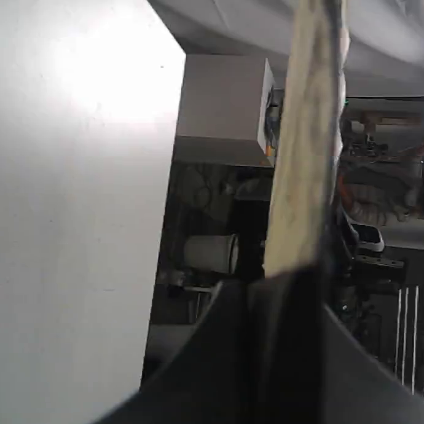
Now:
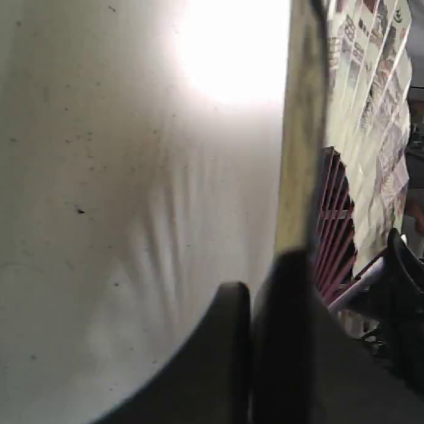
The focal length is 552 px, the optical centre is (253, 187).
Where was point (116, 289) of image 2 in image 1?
out of view
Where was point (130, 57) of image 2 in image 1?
out of view
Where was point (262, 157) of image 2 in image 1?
[66, 168]
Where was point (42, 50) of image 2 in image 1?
out of view
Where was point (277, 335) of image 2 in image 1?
on the gripper
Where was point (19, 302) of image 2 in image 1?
out of view
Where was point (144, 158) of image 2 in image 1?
out of view
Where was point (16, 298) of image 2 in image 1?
out of view
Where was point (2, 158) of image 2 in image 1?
out of view
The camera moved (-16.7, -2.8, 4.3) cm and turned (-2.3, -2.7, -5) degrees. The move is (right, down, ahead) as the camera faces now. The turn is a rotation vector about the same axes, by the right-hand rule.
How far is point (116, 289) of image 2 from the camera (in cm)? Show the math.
In image 1: out of view, so can't triangulate
Estimated depth ≈ 28.5 cm
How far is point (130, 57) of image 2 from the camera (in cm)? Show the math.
In image 1: out of view, so can't triangulate
Estimated depth ≈ 26.3 cm
